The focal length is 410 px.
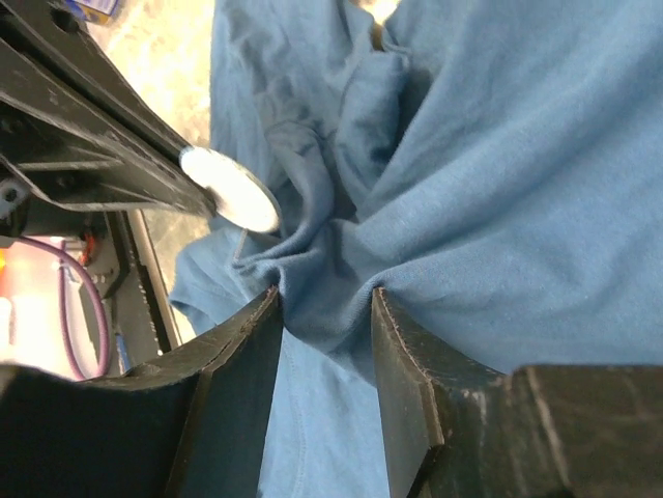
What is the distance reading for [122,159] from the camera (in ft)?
0.496

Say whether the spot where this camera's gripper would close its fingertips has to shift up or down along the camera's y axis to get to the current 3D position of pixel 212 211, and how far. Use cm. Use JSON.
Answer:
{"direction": "up", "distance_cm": 3.3}

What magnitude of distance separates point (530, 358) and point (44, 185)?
0.680ft

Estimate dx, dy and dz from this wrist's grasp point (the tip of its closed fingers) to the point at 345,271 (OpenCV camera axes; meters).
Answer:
(0.008, -0.009, 0.020)

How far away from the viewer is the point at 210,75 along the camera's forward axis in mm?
290

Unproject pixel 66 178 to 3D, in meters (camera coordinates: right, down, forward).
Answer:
(-0.120, -0.030, 0.177)

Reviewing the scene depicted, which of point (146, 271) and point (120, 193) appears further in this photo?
point (146, 271)

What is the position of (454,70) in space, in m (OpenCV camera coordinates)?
(0.044, -0.068, 0.156)

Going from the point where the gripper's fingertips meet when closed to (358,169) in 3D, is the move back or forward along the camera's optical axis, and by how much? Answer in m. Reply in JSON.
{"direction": "forward", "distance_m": 0.035}

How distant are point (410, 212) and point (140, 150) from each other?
101 mm

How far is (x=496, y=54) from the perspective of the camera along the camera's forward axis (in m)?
0.154

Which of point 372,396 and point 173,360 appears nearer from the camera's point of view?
point 173,360

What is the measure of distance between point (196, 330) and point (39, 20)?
193mm

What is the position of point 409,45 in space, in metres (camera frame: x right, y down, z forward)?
(0.033, -0.096, 0.193)

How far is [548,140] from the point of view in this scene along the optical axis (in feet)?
0.445

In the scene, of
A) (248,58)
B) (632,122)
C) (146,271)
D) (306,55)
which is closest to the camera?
(632,122)

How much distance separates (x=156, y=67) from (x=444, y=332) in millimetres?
344

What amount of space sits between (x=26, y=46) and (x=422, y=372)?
16.3cm

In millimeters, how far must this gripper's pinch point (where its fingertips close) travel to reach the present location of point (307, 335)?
19

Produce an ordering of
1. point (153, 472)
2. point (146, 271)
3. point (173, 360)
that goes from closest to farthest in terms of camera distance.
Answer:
point (153, 472) < point (173, 360) < point (146, 271)

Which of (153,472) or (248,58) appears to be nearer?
(153,472)

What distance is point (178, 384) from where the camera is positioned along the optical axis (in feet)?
0.199

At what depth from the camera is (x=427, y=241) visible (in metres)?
0.154

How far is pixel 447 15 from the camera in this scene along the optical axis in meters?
0.182

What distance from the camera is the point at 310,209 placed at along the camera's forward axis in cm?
17.2

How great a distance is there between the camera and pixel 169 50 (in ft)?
1.133
